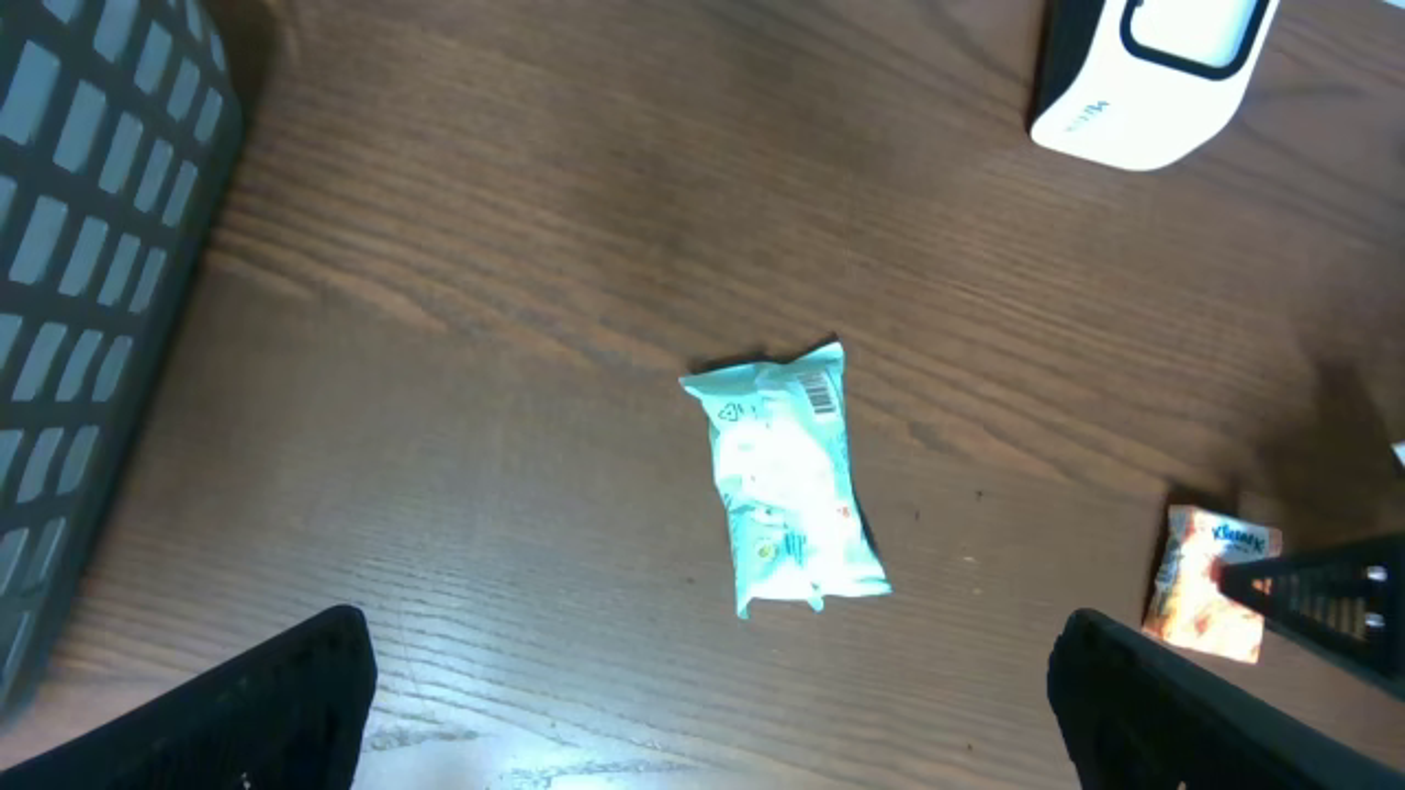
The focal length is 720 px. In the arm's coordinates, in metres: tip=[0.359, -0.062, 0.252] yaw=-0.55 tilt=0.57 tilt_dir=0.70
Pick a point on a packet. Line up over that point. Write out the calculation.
Packet: pixel (773, 404)
Going straight down, the gripper lands at: (599, 507)
Error right in the image ≈ 0.077 m
Error up in the image ≈ 0.050 m
Image right, in the arm's axes = (cos(yaw), sin(yaw)) = (cos(-0.55), sin(-0.55)) = (0.853, -0.523)
Image up, in the arm's axes = (-sin(yaw), cos(yaw)) = (0.523, 0.853)
Move = error right × image right + error up × image up = 0.077 × (0.853, -0.523) + 0.050 × (0.523, 0.853) = (0.092, 0.002) m
New position = tip + move = (0.359, -0.062) + (0.092, 0.002) = (0.451, -0.060) m
Length of the move = √(0.092² + 0.002²) = 0.092 m
Lined up before moving (within 0.02 m)? 0.092 ≥ 0.02, so no
